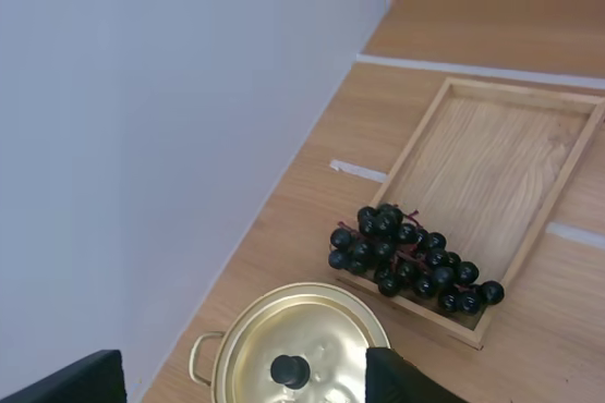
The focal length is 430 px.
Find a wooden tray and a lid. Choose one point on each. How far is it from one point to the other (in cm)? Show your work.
Wooden tray: pixel (491, 157), depth ~ 40.7 cm
Lid: pixel (289, 373), depth ~ 31.9 cm
Gap across the image ~ 26.7 cm
Depth gap = 40.7 - 31.9 = 8.8 cm
Straight-line distance = sqrt(gap across the image**2 + depth gap**2) = sqrt(26.7**2 + 8.8**2) = 28.1 cm
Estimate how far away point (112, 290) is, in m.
0.43
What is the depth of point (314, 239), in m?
0.46
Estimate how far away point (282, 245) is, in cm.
47.3
